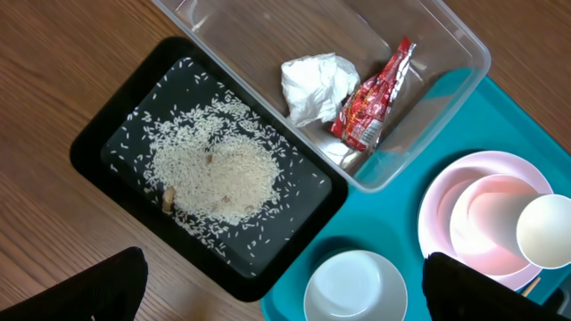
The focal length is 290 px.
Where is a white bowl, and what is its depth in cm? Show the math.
Position in the image: (355, 291)
Endpoints: (308, 285), (405, 285)
Size in pixels = 405 − 308 = 97 px
Physical size ≈ 11.7 cm
Distance = focal length × physical size / size in pixels = 290 × 11.7 / 97 = 35.0 cm
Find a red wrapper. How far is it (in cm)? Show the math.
Position in the image: (358, 125)
Endpoints: (348, 146), (409, 41)
Size in pixels = √((409 − 348)² + (146 − 41)²) = 121 px
Physical size ≈ 13.5 cm
Distance = focal length × physical size / size in pixels = 290 × 13.5 / 121 = 32.4 cm
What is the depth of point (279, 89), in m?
0.36
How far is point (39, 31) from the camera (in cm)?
34.0
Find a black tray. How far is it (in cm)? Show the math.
Position in the image: (246, 286)
Endpoints: (117, 91), (302, 250)
Size in pixels = √((302 − 117)² + (250 − 91)²) = 244 px
Physical size ≈ 27.6 cm
Distance = focal length × physical size / size in pixels = 290 × 27.6 / 244 = 32.8 cm
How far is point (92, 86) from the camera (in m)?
0.35
